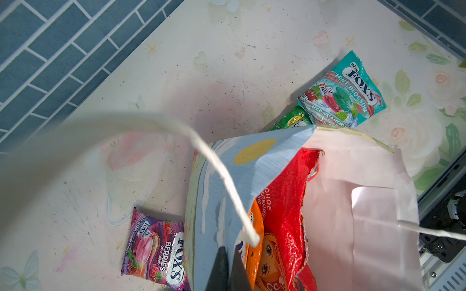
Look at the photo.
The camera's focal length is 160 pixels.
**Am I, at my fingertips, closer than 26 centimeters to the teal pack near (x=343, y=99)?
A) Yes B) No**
B

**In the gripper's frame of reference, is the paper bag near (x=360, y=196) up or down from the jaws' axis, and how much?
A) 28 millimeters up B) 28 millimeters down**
B

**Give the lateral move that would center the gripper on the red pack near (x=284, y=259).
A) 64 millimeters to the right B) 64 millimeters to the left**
A

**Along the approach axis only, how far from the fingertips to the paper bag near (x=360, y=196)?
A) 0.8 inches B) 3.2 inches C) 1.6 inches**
B

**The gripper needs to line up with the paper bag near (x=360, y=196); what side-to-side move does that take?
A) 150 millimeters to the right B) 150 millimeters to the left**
A

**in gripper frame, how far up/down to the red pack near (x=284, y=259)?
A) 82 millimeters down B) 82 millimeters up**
A

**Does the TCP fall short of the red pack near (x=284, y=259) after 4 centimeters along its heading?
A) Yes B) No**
A

